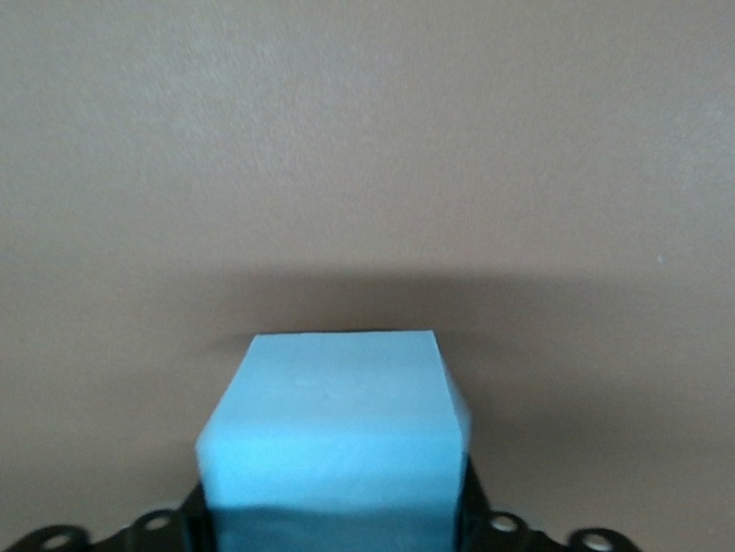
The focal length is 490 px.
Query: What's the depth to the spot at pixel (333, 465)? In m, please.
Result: About 0.117 metres from the camera.
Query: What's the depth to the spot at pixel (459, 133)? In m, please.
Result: About 0.167 metres from the camera.
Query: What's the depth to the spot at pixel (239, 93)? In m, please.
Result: About 0.162 metres from the camera.
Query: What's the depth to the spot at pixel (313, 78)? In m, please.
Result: About 0.162 metres from the camera.
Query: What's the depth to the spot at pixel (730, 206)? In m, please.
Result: About 0.177 metres from the camera.
